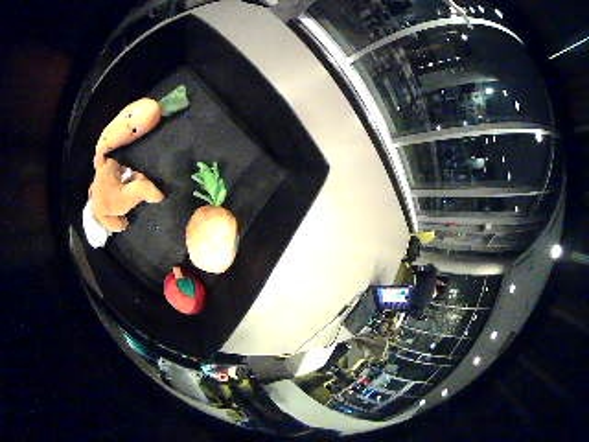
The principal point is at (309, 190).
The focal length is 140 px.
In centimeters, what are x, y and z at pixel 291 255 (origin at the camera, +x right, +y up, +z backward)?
(-5.4, -18.2, -32.6)

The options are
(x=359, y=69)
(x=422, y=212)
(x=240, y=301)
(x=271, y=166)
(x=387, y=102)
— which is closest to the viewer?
(x=240, y=301)

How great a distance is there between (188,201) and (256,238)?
138mm

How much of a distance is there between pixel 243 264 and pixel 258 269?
4.6 centimetres

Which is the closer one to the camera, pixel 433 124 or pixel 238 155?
pixel 238 155

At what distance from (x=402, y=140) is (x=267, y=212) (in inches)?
82.25

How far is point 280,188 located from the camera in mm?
283

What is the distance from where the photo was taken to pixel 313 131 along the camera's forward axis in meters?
0.38

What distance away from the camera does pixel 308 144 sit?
0.672ft

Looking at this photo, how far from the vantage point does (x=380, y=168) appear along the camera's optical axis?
2.126 feet

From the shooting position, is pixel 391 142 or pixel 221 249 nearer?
pixel 221 249

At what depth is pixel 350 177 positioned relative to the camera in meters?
0.49

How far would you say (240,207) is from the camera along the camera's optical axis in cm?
24.7

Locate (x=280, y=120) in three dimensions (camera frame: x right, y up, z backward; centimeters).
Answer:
(-4.8, 9.5, -19.4)

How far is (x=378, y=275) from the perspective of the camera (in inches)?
26.10

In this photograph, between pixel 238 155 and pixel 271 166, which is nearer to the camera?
pixel 238 155

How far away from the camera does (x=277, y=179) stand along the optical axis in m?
0.30

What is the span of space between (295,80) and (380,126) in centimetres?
148.5

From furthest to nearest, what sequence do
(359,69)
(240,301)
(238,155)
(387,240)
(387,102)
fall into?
(387,102), (359,69), (387,240), (238,155), (240,301)

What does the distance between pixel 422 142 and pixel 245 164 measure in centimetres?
236.2

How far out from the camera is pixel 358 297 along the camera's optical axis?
0.53 metres

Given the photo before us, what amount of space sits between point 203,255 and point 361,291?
0.72 metres

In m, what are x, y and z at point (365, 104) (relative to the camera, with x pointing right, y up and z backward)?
(0.561, 0.850, -1.298)
